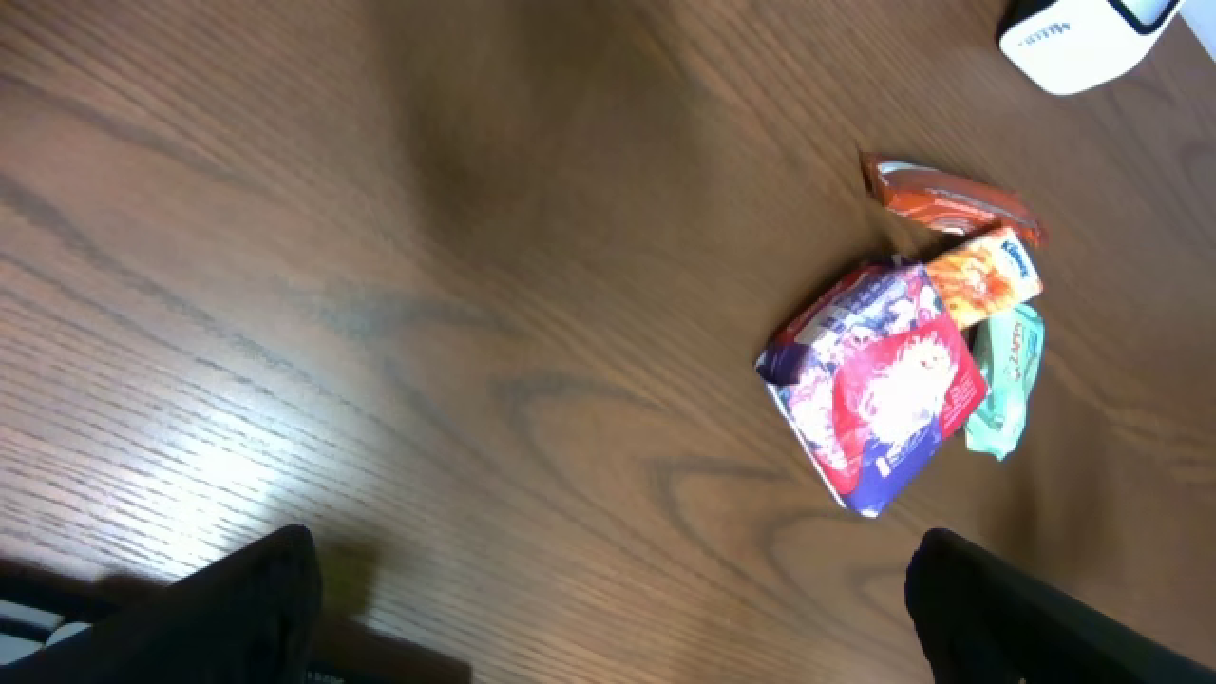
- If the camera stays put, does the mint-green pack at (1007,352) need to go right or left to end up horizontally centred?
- left
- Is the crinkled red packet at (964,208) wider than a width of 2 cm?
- yes
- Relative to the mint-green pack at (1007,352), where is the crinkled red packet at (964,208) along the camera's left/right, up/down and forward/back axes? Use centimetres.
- left by 4.5 cm; up by 9.9 cm; back by 2.2 cm
